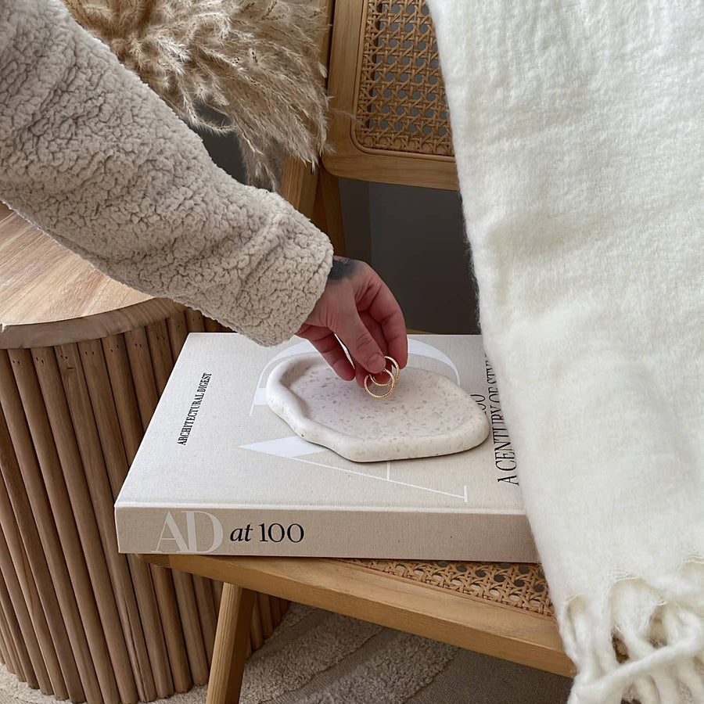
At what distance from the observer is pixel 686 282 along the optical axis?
1.58 ft

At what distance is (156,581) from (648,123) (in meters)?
0.61

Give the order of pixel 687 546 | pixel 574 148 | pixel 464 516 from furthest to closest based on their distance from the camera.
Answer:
1. pixel 574 148
2. pixel 464 516
3. pixel 687 546

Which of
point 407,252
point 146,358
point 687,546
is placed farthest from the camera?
point 407,252

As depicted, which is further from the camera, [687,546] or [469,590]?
[469,590]

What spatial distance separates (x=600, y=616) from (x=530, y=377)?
6.1 inches

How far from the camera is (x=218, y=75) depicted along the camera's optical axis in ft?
2.07

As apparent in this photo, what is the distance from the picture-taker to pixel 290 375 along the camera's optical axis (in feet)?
1.83

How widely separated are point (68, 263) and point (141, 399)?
147mm

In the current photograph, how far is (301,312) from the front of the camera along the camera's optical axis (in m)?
0.46

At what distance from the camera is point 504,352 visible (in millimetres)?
482

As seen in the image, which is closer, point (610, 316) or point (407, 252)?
point (610, 316)

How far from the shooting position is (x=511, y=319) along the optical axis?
0.50 m

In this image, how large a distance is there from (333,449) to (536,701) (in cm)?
50

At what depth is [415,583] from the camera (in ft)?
1.47

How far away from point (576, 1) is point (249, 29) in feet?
0.89

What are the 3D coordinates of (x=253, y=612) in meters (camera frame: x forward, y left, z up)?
(0.85, 0.11, -0.30)

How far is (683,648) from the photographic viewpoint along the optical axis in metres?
0.32

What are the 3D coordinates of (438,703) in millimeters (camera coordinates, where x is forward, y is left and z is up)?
(806, -94, -384)

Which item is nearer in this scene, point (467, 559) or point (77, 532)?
point (467, 559)

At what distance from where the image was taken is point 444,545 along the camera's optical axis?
0.45 m

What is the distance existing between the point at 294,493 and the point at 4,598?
0.50m

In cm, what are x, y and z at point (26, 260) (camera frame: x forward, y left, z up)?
(71, 31, 9)
